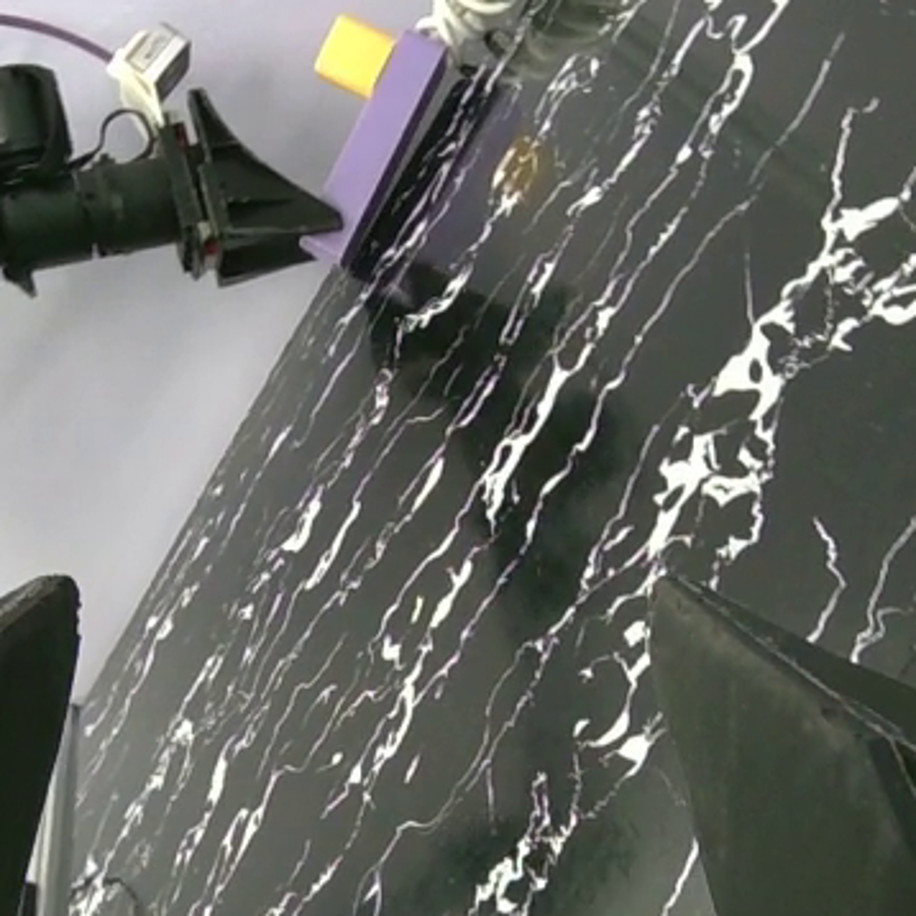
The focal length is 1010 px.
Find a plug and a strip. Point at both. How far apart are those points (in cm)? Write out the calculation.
Plug: pixel (356, 49), depth ≈ 66.6 cm
Strip: pixel (400, 126), depth ≈ 65.1 cm
Difference across the image ≈ 6.4 cm
Depth difference = 66.6 - 65.1 = 1.5 cm
Straight-line distance = √(difference across the image² + depth difference²) = √(6.4² + 1.5²) = 6.6 cm
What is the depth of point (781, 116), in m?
0.329
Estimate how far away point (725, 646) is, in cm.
11.8
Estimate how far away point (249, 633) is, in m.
0.551
